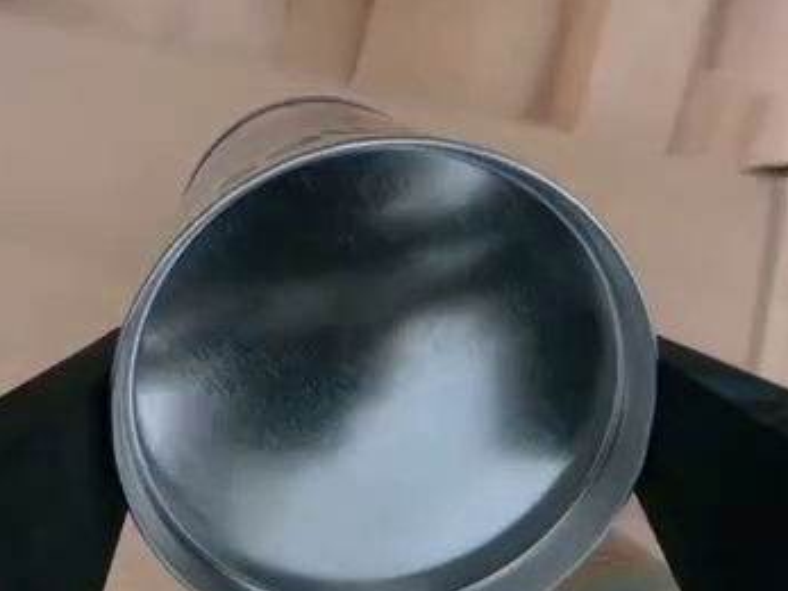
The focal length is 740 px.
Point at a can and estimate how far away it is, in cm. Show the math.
Position in the image: (389, 358)
Edge pixels: (132, 305), (634, 480)
Span in pixels = √((634 − 132)² + (480 − 305)²) = 532 px
True span ≈ 6.9 cm
Depth = focal length × true span ÷ span in pixels = 740 × 6.9 ÷ 532 = 9.6 cm
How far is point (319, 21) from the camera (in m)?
0.27
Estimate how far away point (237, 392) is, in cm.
9.6
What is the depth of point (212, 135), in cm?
23.0
